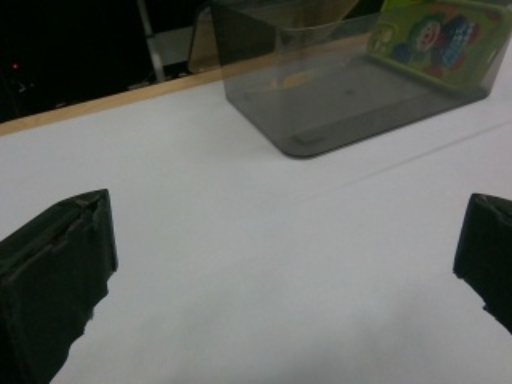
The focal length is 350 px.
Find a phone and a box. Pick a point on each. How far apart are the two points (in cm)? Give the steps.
Phone: at (437, 39), depth ≈ 26.2 cm
Box: at (338, 74), depth ≈ 24.3 cm
Difference across the image ≈ 8.7 cm
Depth difference = 26.2 − 24.3 = 1.9 cm
Total distance = √(difference across the image² + depth difference²) = √(8.7² + 1.9²) = 8.9 cm
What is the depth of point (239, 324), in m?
0.172
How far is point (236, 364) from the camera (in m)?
0.157
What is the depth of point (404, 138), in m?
0.287
